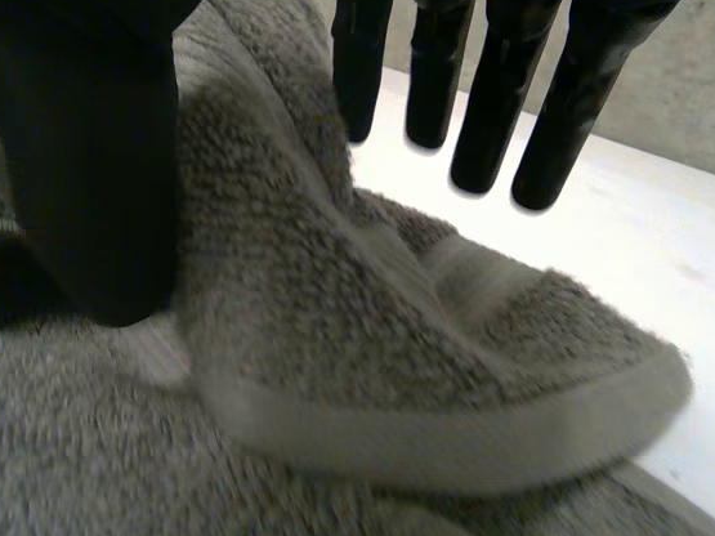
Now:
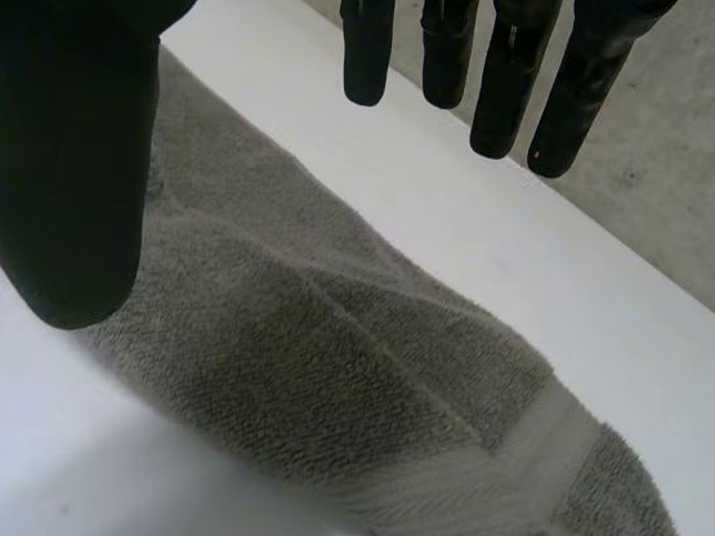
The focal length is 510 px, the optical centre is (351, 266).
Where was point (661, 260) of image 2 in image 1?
out of view
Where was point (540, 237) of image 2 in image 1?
[694, 221]
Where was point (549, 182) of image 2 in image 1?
[663, 152]
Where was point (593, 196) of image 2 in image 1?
out of view
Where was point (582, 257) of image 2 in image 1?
out of view
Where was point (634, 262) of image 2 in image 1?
out of view
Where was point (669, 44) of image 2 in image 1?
out of view
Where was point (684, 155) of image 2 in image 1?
out of view
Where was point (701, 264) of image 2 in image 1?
out of view
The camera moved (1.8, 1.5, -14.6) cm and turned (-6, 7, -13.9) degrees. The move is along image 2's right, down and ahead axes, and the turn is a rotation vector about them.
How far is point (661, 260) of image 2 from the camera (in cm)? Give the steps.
Match in image 1: out of view, so can't triangulate
Depth by eye ≈ 68.3 cm
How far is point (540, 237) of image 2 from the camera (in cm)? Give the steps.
Match in image 1: (694, 221)
Lens distortion: small
Corrected for the turn = (694, 221) rotated by (6, -7, 13.9) degrees = (619, 244)
Disparity in x = 619 - 540 = 79 px
Pixels from centre = 619 - 351 = 268 px
Depth = (focal length * move right - pixels from centre * move ahead) / disparity = (510 * 1.8 - 268 * (-14.6)) / 79 = (918 - (-3912.8)) / 79 = 4830.8 / 79 = 61.1 cm
